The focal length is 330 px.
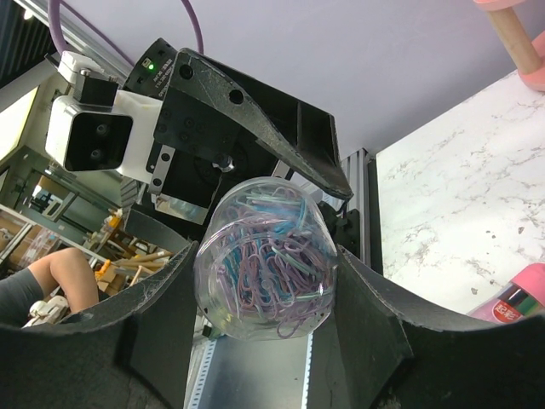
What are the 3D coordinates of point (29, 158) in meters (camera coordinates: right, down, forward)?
(-3.276, -0.627, 4.464)

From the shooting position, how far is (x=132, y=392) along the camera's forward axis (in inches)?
2.78

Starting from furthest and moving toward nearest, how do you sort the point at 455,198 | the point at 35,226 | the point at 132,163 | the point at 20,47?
the point at 20,47
the point at 35,226
the point at 455,198
the point at 132,163

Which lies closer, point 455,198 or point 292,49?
point 455,198

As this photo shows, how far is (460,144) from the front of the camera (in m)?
0.622

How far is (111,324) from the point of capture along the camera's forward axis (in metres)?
0.065

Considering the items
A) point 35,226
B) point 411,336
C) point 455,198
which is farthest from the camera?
point 35,226

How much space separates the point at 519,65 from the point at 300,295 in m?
0.659

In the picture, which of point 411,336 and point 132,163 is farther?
point 132,163

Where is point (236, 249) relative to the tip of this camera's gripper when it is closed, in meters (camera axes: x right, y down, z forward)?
(-0.010, -0.005, -0.031)

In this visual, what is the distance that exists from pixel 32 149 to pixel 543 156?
17.966ft

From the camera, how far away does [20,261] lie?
3.118m

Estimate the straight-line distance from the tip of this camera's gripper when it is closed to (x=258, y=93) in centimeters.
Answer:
10.2

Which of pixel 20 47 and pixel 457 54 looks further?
pixel 20 47

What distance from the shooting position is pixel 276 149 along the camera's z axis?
0.558 feet

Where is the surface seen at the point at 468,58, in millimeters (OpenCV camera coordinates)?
(405, -301, 675)

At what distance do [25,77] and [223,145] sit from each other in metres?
4.896

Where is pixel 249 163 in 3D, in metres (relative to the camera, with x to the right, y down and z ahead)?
(-0.015, -0.030, 0.240)

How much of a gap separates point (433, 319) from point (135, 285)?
0.079m

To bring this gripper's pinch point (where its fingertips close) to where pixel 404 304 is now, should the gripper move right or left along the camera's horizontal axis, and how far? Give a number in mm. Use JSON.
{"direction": "right", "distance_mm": 34}

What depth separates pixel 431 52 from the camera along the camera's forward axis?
0.680 metres

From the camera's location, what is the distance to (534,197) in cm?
46.0

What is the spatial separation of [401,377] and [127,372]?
0.178ft

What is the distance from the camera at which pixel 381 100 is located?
2.550 ft

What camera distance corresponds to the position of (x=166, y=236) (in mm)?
226

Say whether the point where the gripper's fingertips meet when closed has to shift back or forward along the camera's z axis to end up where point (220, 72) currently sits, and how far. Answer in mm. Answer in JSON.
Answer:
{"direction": "forward", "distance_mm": 36}
